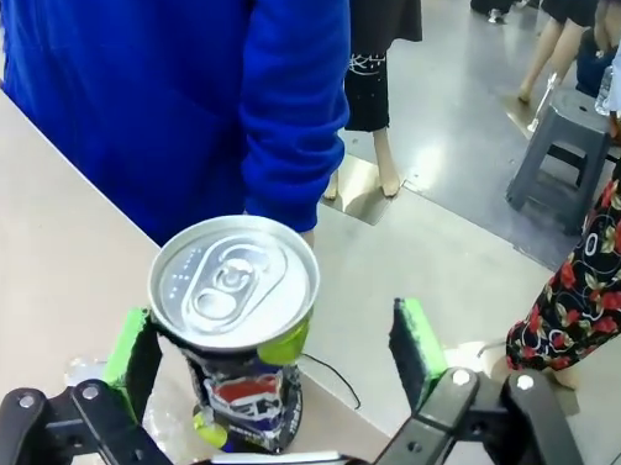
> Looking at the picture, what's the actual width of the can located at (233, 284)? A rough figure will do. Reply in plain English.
Probably around 0.04 m.
